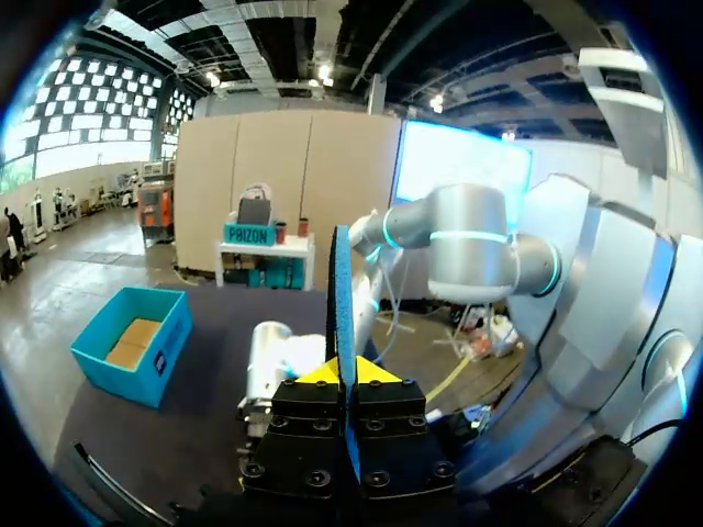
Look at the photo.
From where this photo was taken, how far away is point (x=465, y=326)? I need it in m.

2.192 m

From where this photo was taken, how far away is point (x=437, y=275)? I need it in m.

0.314 m

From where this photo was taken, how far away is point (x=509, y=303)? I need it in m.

0.471 m

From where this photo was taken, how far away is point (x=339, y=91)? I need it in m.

5.287 m

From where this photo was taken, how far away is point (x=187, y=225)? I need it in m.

2.145 m

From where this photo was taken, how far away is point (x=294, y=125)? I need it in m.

1.793 m

